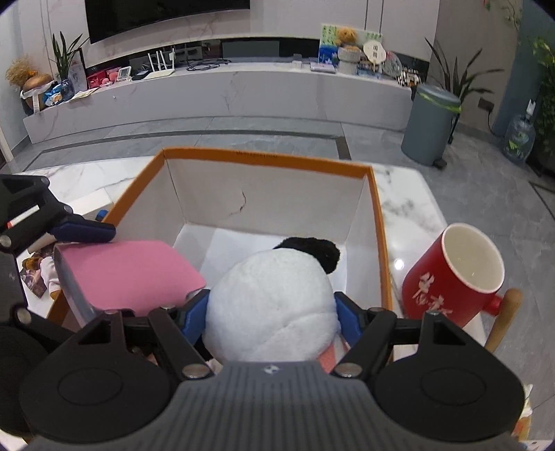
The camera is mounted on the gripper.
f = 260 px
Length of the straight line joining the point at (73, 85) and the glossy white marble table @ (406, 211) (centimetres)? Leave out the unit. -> 237.4
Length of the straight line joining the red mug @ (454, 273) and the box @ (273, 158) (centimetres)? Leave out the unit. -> 19.2
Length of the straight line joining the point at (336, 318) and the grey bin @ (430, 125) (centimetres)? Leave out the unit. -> 125.8
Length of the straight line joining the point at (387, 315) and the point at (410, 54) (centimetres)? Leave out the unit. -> 181.5
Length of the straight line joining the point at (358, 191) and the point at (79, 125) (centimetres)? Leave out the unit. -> 219.7
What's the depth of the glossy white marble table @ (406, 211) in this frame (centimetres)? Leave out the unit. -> 36.1
